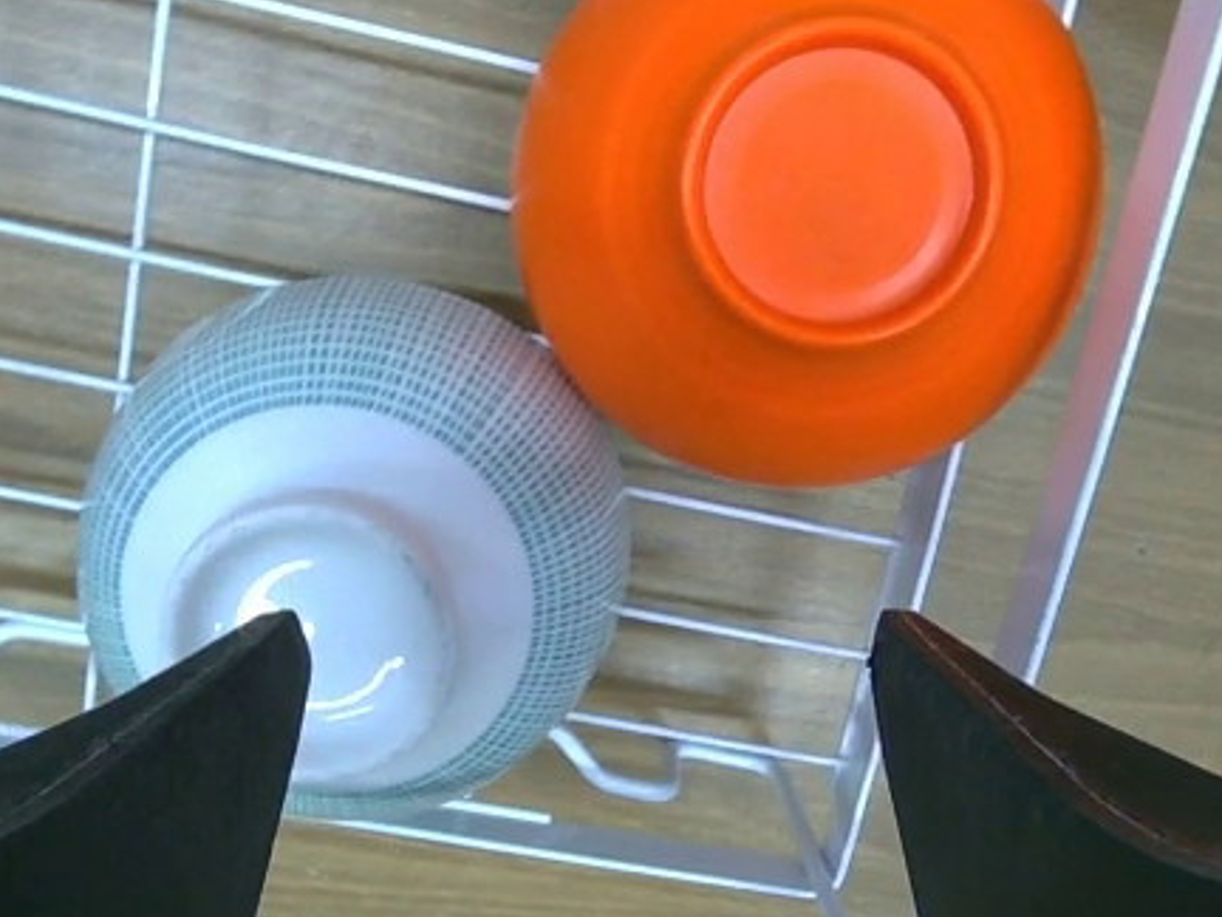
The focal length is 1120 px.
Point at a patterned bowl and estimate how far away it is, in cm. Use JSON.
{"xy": [355, 457], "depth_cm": 18.6}
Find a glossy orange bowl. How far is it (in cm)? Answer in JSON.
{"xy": [807, 154], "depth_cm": 16.8}
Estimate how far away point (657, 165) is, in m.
0.177
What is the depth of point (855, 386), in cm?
18.5
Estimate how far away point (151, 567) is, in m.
0.181
